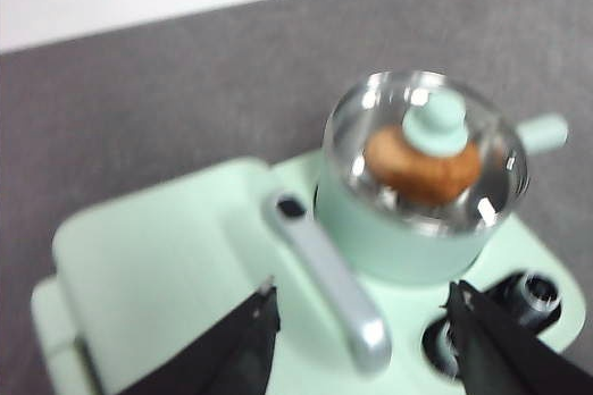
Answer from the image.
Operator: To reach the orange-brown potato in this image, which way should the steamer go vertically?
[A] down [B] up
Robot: B
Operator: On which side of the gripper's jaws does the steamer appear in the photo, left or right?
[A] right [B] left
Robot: A
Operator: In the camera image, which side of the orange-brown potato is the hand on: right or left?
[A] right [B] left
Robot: B
